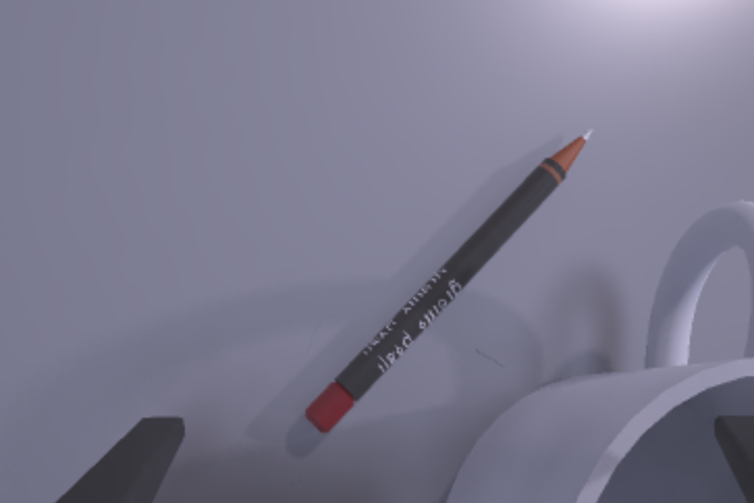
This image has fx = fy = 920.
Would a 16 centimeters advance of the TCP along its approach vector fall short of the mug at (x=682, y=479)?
No
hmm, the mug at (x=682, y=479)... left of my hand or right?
right
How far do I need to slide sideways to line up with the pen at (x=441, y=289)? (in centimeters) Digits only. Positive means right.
-0.2
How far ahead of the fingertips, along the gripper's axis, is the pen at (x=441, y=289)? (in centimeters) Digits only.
7.8
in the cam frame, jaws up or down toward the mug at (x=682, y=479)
down
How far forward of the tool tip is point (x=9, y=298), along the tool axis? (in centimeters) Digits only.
6.3
